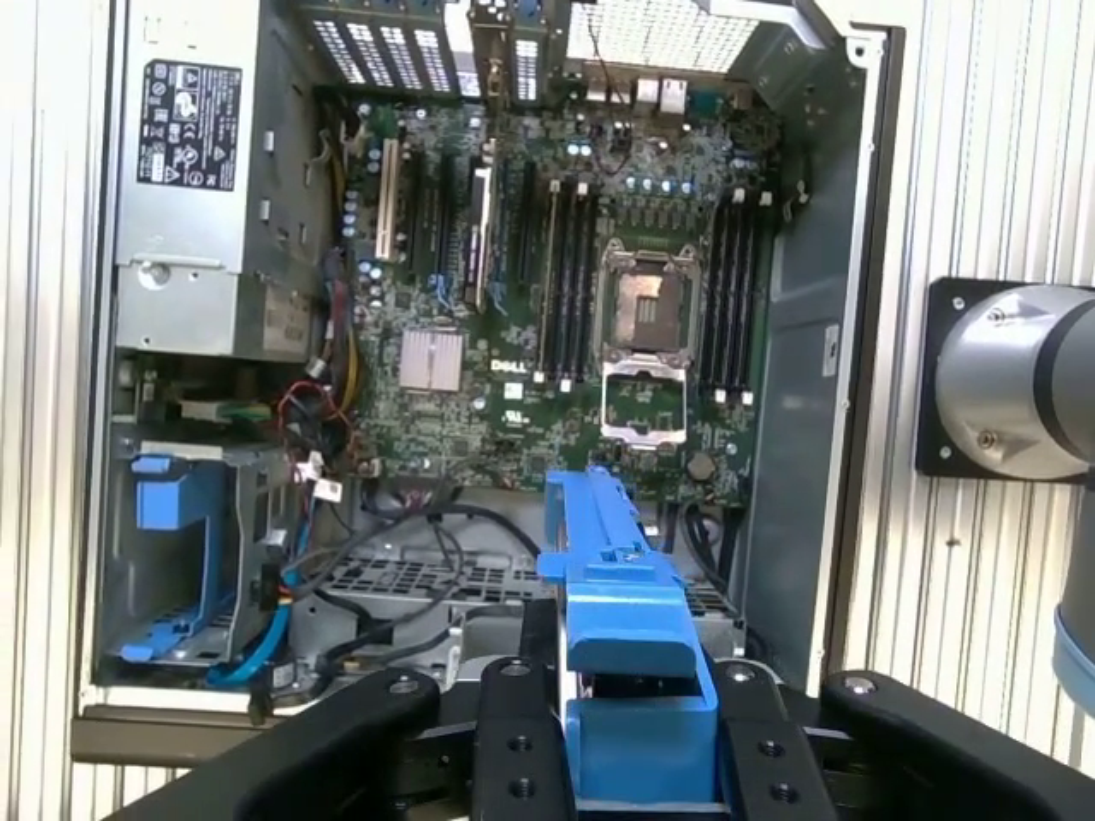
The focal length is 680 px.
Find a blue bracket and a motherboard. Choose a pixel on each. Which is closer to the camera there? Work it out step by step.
Blue bracket: at (640, 751), depth ≈ 10.0 cm
Motherboard: at (560, 265), depth ≈ 50.8 cm
Depths: 10.0 < 50.8
Answer: blue bracket
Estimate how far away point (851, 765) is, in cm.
11.0
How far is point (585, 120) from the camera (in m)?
0.50
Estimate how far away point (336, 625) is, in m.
0.44
